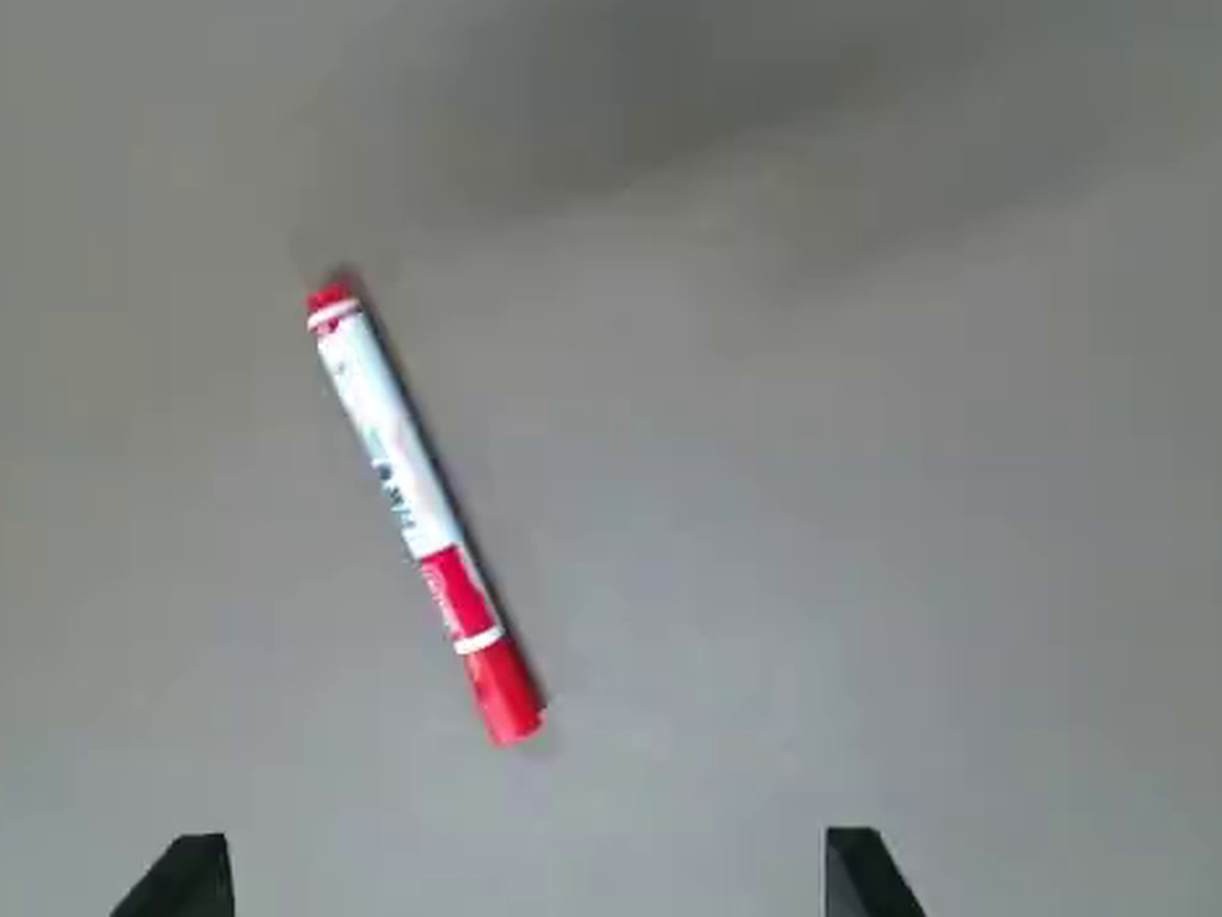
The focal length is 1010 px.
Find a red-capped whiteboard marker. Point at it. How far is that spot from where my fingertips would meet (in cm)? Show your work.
Where the fingertips would meet: pixel (536, 837), depth ≈ 15.6 cm
Red-capped whiteboard marker: pixel (347, 342), depth ≈ 28.7 cm
Forward = object depth - fingertip depth = 28.7 - 15.6 = 13.1 cm
Right of the fingertips ≈ -6.1 cm
Down from the fingertips ≈ -9.5 cm
Total distance = √(forward² + right² + down²) = √(13.1² + (-6.1)² + (-9.5)²) = 17.3 cm
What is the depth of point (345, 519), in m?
0.31
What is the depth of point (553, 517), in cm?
30.0
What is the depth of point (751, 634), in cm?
29.9
